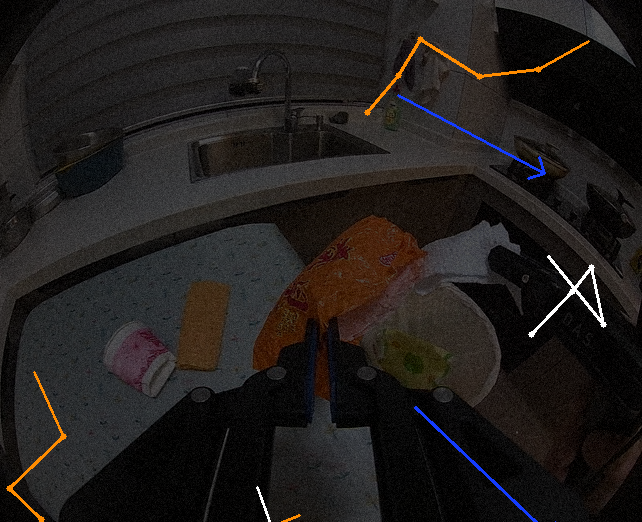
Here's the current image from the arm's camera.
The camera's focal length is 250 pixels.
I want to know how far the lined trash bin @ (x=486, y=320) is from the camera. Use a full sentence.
The depth of the lined trash bin @ (x=486, y=320) is 35.6 centimetres.
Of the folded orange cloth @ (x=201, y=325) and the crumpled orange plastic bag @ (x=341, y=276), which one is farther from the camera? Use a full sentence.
As for the crumpled orange plastic bag @ (x=341, y=276) and the folded orange cloth @ (x=201, y=325), the farther away is the folded orange cloth.
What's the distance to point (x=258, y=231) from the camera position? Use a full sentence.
By my estimate, point (x=258, y=231) is 46.6 centimetres from the camera.
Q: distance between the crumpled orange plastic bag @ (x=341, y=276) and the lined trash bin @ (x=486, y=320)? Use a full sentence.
The Euclidean distance from the crumpled orange plastic bag @ (x=341, y=276) to the lined trash bin @ (x=486, y=320) measures 37.3 centimetres.
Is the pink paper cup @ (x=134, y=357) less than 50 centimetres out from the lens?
Yes
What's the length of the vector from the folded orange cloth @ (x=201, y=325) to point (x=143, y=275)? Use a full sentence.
Point (x=143, y=275) lies at a distance from the folded orange cloth @ (x=201, y=325) of about 19.1 centimetres.
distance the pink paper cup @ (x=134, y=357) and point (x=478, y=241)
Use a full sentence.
The vector from the pink paper cup @ (x=134, y=357) to point (x=478, y=241) has a length of 37.6 centimetres.
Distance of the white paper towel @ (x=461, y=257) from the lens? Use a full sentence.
The white paper towel @ (x=461, y=257) lies at roughly 15.6 centimetres from the camera.
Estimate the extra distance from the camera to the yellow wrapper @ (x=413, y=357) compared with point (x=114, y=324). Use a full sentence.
Depth-wise, the yellow wrapper @ (x=413, y=357) exceeds point (x=114, y=324) by 11.2 centimetres.
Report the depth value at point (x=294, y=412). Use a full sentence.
Point (x=294, y=412) sits 6.3 centimetres from the camera.
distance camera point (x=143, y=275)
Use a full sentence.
Point (x=143, y=275) is at a depth of 36.0 centimetres.
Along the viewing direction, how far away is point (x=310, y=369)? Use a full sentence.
In camera coordinates, point (x=310, y=369) has a depth of 8.0 centimetres.
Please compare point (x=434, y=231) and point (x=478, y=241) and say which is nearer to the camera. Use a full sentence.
Of point (x=434, y=231) and point (x=478, y=241), the camera is closer to point (x=478, y=241).
